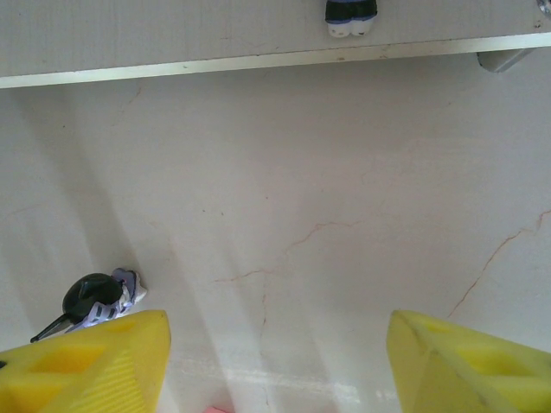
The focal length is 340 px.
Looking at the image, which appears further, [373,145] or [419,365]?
[373,145]

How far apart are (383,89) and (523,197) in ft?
0.37

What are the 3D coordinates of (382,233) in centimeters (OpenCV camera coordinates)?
(7.1, 1.8, 22.6)

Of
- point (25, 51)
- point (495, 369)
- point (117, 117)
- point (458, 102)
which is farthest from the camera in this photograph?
point (117, 117)

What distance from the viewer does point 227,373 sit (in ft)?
0.79

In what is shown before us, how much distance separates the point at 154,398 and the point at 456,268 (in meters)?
0.20

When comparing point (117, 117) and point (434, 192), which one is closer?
point (434, 192)

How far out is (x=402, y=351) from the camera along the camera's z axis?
8.5 cm

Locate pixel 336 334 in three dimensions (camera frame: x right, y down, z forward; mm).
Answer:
(41, 87, 230)

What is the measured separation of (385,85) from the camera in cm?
22.5

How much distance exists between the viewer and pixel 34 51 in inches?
7.34

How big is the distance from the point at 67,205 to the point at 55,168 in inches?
1.18

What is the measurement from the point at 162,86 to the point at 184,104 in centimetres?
2.2

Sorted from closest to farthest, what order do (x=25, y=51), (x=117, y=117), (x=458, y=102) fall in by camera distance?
(x=25, y=51) < (x=458, y=102) < (x=117, y=117)

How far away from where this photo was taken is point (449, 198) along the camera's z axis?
0.22m

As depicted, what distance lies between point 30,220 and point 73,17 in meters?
0.16

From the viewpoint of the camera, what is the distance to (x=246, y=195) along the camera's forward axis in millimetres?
237

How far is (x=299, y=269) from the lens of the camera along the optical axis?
9.16 inches

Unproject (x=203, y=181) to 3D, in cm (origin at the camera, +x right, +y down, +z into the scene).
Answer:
(-5.1, -1.8, 24.1)

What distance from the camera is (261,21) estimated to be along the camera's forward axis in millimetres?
170

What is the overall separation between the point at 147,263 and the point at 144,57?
0.14 meters

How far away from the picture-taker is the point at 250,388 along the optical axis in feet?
0.78

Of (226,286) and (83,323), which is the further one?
(226,286)
